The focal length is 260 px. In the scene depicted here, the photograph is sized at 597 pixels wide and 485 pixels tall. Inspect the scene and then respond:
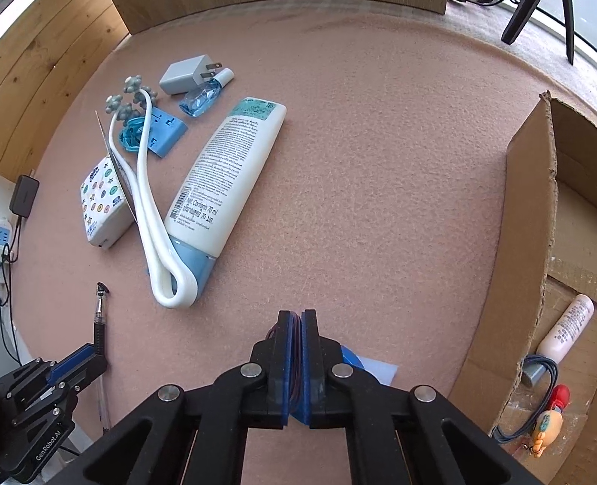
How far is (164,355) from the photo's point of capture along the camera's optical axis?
0.159m

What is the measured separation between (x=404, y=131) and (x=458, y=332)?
5.24 inches

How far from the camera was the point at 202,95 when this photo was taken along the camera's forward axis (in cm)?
19.0

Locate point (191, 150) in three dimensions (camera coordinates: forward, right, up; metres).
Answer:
(0.194, -0.086, 0.075)

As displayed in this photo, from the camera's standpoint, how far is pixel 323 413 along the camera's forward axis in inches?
2.43

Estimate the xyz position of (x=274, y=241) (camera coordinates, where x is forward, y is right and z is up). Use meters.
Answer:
(0.161, -0.014, 0.001)

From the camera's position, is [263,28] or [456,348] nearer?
[456,348]

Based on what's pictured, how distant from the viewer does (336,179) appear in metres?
0.161

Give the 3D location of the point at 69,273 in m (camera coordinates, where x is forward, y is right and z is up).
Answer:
(0.203, -0.246, -0.031)

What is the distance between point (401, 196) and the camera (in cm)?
15.0

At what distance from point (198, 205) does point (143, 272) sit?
8.2cm

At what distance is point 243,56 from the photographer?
212mm

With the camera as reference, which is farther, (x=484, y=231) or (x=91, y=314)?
(x=91, y=314)

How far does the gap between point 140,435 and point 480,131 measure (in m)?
0.242

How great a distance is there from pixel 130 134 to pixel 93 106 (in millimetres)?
199

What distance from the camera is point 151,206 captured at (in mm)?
140

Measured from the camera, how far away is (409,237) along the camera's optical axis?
0.144 m

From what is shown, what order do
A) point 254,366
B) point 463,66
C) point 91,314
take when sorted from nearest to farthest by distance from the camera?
point 254,366 < point 463,66 < point 91,314

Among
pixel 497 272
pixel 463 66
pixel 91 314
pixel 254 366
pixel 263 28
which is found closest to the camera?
pixel 254 366

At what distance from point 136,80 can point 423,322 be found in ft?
1.013

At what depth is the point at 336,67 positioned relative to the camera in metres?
0.184

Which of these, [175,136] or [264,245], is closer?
[264,245]

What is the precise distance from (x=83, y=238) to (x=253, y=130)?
20.9 cm
